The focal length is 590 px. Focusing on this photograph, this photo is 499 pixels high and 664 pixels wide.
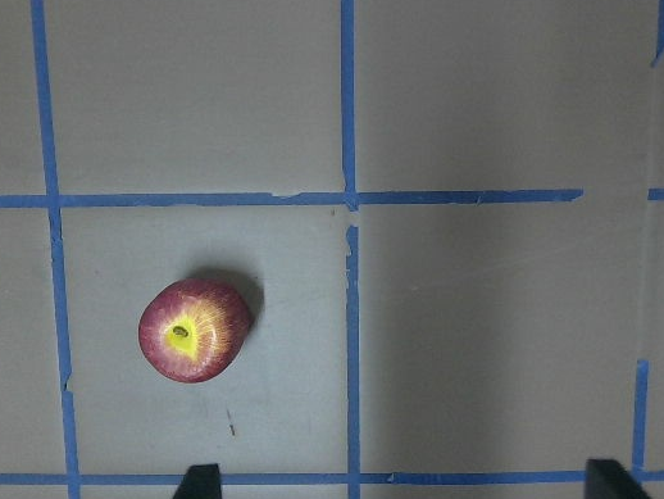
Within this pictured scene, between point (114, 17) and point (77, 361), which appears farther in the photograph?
point (77, 361)

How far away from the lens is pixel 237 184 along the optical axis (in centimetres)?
47.9

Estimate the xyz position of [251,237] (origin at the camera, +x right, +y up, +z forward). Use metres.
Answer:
(-0.065, 0.009, 0.484)

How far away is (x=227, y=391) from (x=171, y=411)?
0.051 m

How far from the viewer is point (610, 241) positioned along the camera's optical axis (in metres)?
0.470

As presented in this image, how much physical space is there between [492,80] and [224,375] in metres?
0.322

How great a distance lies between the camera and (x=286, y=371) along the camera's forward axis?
0.497 meters

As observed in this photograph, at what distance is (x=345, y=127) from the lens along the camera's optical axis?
470mm

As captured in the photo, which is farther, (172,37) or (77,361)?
(77,361)

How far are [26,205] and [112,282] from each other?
0.299 ft

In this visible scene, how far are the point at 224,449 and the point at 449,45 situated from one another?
378mm

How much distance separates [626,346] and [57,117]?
0.495m

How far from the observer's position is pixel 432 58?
18.13 inches

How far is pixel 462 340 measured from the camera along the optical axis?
0.486m

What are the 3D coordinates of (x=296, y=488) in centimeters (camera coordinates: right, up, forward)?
(-3.0, -20.4, 50.7)

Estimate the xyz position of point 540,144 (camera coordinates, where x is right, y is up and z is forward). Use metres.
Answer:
(0.164, 0.083, 0.464)

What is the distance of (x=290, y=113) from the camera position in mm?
470

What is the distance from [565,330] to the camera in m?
0.480

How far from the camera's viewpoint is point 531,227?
0.472 m

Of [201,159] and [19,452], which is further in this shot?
[19,452]

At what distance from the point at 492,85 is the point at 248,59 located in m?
0.191
